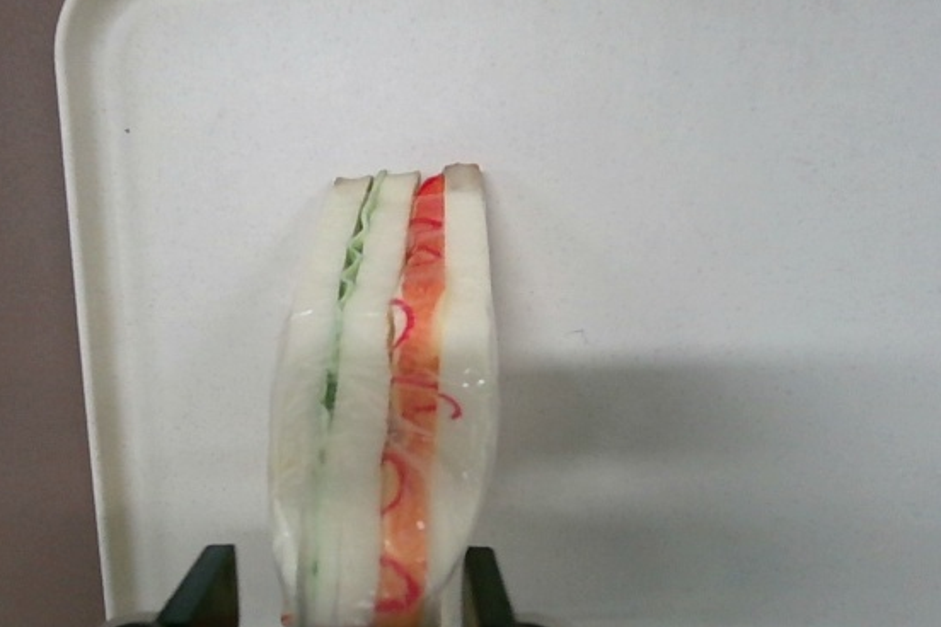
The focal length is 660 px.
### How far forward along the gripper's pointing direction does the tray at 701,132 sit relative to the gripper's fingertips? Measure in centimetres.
~5.4 centimeters

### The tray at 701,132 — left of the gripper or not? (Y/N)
N

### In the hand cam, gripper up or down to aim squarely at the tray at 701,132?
up

